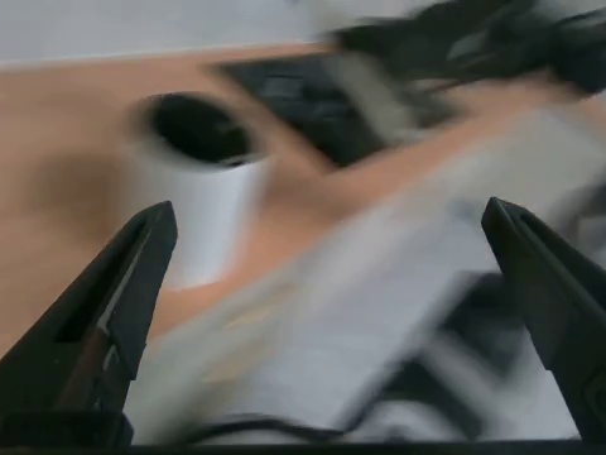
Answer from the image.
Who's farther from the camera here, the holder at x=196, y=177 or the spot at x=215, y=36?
spot at x=215, y=36
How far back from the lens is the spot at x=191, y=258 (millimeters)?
519
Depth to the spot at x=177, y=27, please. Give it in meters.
0.966
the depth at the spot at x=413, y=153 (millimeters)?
1032
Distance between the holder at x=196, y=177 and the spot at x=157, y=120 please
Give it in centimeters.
7.7
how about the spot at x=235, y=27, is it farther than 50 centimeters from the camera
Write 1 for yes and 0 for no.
1
